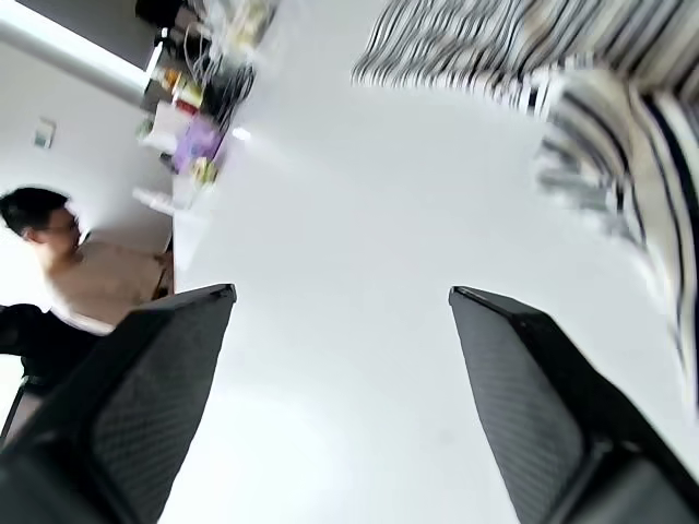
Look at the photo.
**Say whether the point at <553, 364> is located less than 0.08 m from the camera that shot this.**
yes

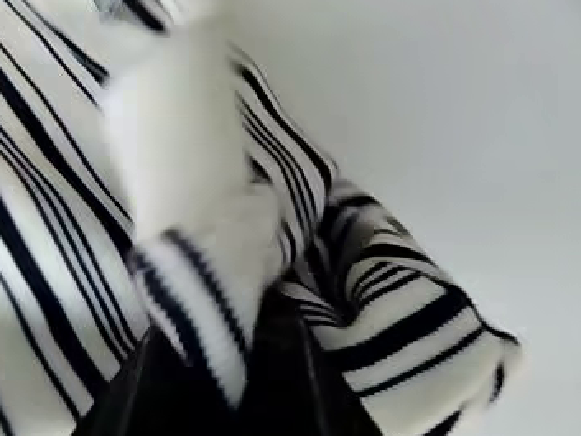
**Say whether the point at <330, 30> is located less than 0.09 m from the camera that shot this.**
no

